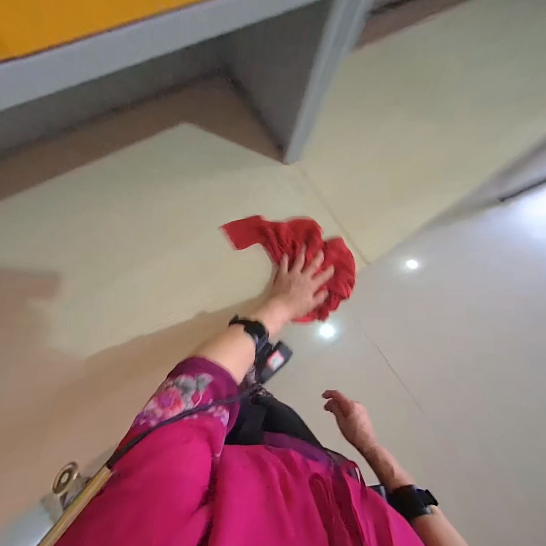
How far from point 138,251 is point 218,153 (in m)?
0.262

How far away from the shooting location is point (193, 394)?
0.256 m

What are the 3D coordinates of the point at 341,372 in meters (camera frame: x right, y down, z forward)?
(0.247, 0.362, 0.859)

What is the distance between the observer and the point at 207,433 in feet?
0.742

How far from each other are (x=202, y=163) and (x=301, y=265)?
0.976ft

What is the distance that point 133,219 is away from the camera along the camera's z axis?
0.478 metres

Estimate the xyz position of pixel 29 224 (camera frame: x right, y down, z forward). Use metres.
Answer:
(-0.469, -0.094, 0.458)

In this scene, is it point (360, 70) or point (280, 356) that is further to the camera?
point (360, 70)

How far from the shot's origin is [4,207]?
0.458 m

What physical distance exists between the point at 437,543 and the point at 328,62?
0.691 metres

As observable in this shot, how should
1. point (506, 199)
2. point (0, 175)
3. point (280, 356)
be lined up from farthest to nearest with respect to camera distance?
point (506, 199) > point (0, 175) > point (280, 356)

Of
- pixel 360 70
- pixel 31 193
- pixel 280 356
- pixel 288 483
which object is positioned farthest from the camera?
pixel 360 70

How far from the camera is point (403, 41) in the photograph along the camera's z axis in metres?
0.672

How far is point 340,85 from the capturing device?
81.4 centimetres

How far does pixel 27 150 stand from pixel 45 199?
0.182 metres

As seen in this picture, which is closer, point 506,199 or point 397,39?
point 397,39

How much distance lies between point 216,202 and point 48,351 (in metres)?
0.434

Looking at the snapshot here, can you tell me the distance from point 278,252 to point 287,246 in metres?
0.022

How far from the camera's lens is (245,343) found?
35.1 cm

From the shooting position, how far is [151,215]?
0.482 meters

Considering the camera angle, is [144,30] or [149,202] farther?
[149,202]

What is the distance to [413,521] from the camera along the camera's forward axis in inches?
13.99

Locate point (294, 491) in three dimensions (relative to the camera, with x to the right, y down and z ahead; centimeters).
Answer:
(2.0, 20.2, 21.9)
